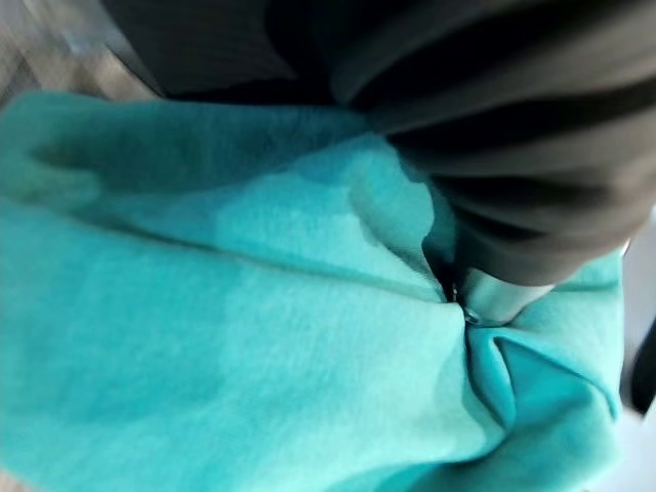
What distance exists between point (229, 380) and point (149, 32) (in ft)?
0.245

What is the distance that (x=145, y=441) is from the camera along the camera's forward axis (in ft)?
0.224

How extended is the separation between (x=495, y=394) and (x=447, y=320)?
0.071 feet

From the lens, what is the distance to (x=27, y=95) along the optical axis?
0.250 feet

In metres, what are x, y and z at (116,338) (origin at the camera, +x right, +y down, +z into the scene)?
(-0.054, 0.018, 0.079)

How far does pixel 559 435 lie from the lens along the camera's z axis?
74 millimetres

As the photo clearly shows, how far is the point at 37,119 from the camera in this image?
75mm

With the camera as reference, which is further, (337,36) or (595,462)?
(595,462)

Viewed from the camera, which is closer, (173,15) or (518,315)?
(173,15)

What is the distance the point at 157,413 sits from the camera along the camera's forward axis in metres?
0.069

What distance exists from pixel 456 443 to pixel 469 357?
0.021 meters

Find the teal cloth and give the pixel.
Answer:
(235, 338)

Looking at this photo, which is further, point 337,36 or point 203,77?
point 203,77

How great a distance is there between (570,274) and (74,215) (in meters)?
0.118

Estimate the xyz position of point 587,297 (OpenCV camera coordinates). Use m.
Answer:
(0.068, 0.009, 0.086)

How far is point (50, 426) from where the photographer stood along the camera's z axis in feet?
0.207

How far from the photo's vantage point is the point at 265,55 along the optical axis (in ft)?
0.217

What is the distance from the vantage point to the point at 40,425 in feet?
0.205
